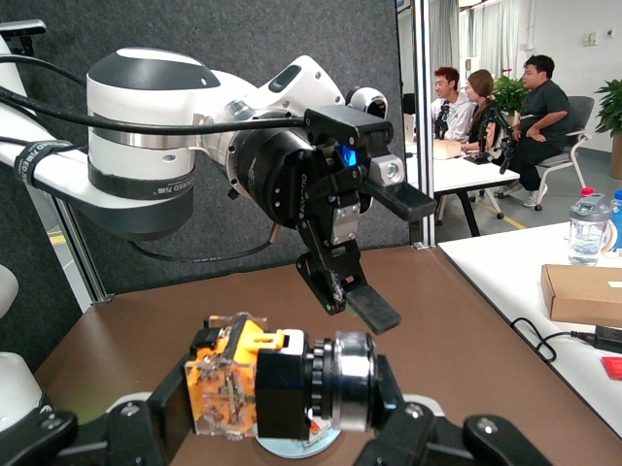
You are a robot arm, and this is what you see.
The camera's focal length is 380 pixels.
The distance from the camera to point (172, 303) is 1.21 m.
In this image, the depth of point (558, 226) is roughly 1.33 m.
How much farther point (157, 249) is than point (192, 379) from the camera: 1.20 m.
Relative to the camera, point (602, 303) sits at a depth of 0.83 m.
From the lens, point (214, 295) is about 1.22 m away.
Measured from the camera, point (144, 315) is 1.16 m away.
